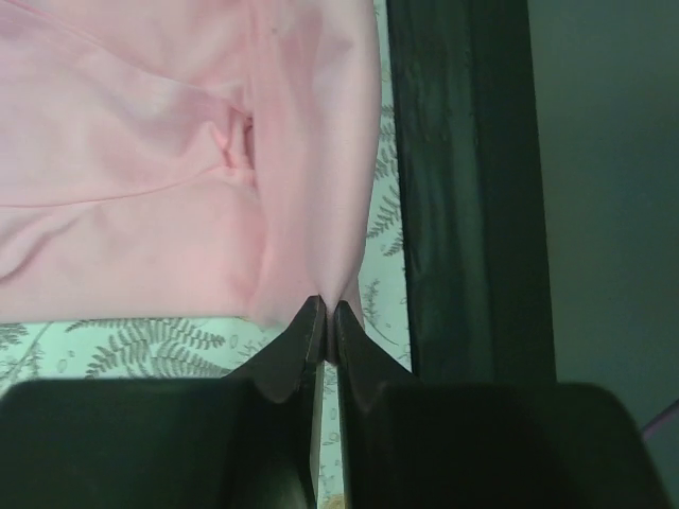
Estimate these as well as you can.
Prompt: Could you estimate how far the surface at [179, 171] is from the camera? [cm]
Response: 28.0 centimetres.

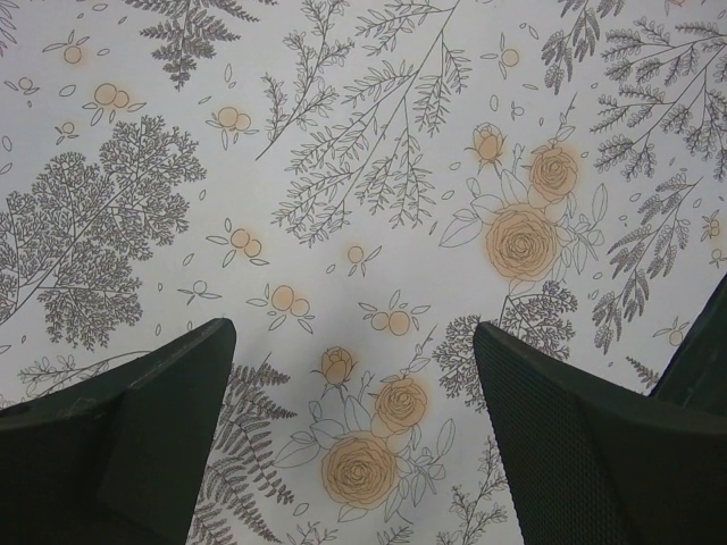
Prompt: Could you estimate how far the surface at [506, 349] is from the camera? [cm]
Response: 11.7 centimetres.

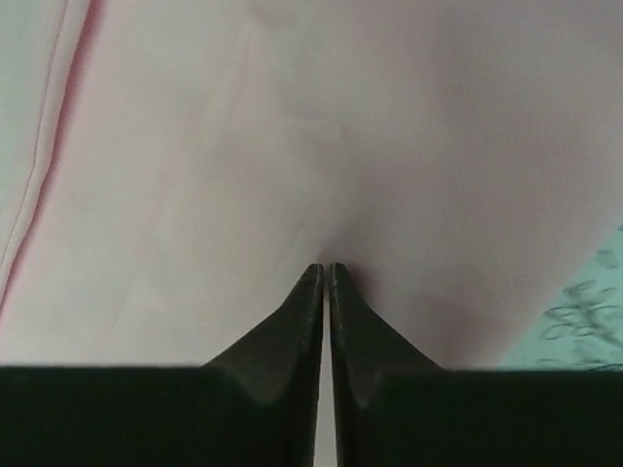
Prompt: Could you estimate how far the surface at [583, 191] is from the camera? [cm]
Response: 12.3 centimetres.

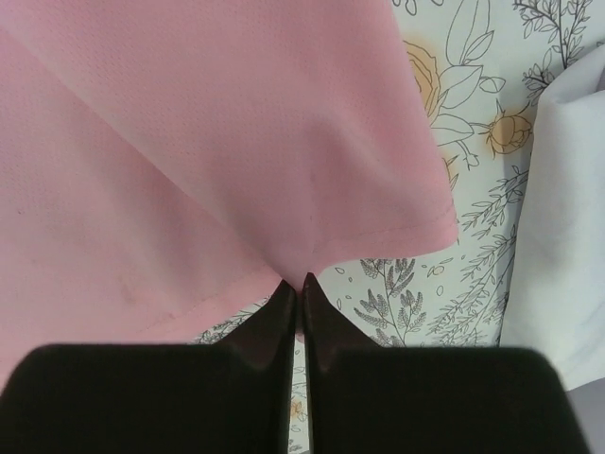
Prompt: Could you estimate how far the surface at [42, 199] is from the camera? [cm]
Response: 12.7 centimetres.

